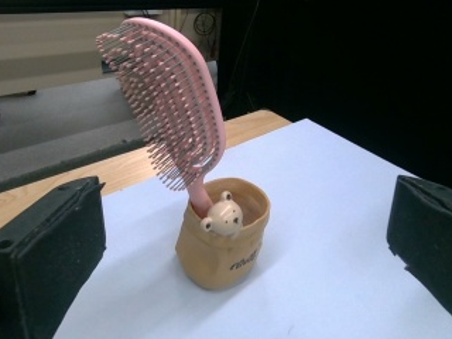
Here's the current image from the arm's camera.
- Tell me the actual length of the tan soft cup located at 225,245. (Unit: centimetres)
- It's 10.8 centimetres long.
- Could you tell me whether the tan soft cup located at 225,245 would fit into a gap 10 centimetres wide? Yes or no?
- yes
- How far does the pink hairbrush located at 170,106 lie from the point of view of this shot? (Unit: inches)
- Around 7.9 inches.
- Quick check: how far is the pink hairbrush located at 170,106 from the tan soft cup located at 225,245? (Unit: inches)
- Close to 4.9 inches.
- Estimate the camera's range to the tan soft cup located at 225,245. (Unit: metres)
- Estimated at 0.255 metres.
